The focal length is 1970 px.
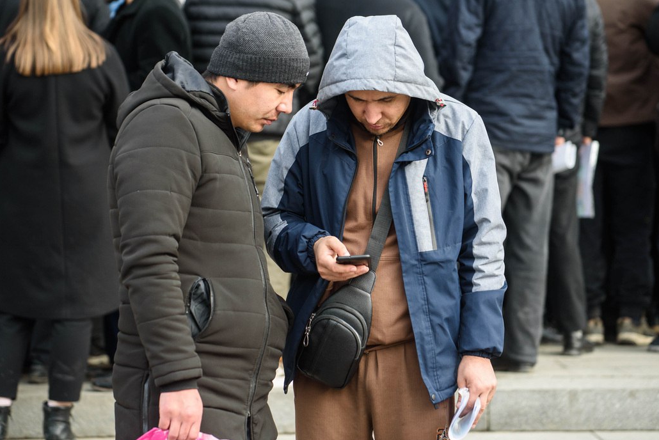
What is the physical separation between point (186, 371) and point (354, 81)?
1141mm

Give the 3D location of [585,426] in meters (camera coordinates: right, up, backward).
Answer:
(1.22, -0.98, -9.35)

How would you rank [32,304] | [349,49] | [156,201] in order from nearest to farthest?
[156,201], [349,49], [32,304]

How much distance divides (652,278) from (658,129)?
0.89 m

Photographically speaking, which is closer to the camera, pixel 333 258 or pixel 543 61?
pixel 333 258

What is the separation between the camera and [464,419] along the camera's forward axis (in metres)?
5.45

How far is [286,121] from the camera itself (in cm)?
966

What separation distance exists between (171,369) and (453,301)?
47.3 inches

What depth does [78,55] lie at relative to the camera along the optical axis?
8.43 metres

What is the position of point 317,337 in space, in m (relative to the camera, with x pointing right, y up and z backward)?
(-0.03, -0.33, -5.45)

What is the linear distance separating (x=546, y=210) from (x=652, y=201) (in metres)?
1.65

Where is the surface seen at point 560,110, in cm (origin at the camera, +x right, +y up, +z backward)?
(120, 57, -1020)

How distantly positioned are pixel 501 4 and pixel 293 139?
13.1ft

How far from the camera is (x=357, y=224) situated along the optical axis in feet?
18.6

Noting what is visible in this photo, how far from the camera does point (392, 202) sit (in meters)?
5.48

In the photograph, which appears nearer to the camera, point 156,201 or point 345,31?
point 156,201

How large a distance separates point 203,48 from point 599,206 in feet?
9.77

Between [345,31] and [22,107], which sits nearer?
[345,31]

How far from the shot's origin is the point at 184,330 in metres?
4.64

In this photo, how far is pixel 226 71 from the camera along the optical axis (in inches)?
201

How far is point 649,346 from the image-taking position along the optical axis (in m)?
11.1

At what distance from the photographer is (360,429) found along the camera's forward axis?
5752 millimetres

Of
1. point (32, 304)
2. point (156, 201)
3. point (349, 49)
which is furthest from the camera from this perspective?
point (32, 304)
